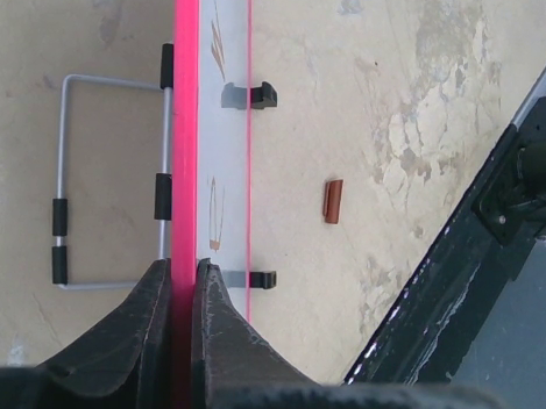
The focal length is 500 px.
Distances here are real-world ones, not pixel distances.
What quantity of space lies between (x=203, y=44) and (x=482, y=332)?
1.820ft

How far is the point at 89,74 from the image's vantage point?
13.76 inches

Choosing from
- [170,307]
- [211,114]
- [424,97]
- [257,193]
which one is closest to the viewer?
[170,307]

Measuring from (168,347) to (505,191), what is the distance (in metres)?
0.58

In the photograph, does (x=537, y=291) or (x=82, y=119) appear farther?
(x=537, y=291)

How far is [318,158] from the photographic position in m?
0.47

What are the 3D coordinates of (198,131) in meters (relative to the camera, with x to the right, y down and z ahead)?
(-0.020, -0.019, 0.129)

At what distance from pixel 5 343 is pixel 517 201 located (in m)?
0.56

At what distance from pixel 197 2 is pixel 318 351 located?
1.297 ft

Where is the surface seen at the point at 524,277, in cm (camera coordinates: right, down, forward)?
(29.7, 8.6, 63.6)

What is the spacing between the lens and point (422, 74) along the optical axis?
55.1 centimetres

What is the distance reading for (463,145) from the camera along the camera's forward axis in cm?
58.8

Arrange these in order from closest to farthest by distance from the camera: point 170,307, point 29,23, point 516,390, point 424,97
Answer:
point 170,307
point 29,23
point 424,97
point 516,390

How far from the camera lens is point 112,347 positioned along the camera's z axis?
0.270ft

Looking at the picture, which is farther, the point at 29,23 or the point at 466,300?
the point at 466,300

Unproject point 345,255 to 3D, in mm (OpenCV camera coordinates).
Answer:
(67, 48, 489)

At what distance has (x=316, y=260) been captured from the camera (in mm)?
468

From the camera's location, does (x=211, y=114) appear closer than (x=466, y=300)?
Yes

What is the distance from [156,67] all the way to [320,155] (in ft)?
0.57

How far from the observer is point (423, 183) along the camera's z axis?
550mm

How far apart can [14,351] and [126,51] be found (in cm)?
22.9

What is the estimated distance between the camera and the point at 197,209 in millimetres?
127

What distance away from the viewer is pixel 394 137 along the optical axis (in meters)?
0.53
